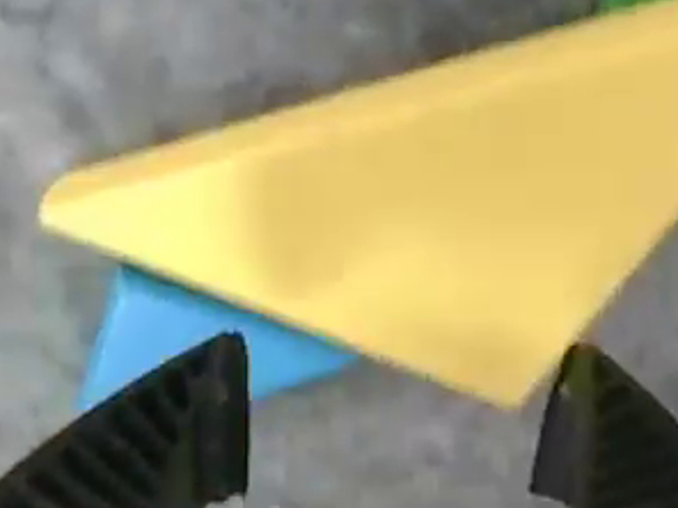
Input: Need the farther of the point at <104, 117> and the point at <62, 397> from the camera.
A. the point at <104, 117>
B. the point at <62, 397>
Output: B. the point at <62, 397>
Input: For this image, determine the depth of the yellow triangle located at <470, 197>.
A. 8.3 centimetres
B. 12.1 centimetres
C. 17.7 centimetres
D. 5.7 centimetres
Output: B. 12.1 centimetres
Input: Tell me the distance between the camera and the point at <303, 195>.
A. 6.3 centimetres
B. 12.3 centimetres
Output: B. 12.3 centimetres
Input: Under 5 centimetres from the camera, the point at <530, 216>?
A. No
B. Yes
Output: A. No
